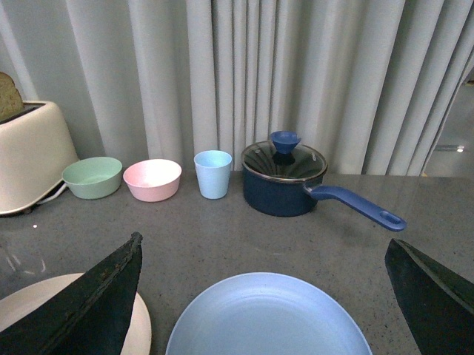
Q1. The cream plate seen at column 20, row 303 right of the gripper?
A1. No.

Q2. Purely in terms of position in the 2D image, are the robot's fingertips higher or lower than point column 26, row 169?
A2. Lower.

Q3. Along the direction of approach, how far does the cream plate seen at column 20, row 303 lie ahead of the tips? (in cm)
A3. 16.1 cm.

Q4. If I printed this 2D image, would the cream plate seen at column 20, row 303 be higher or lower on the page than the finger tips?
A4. Lower.

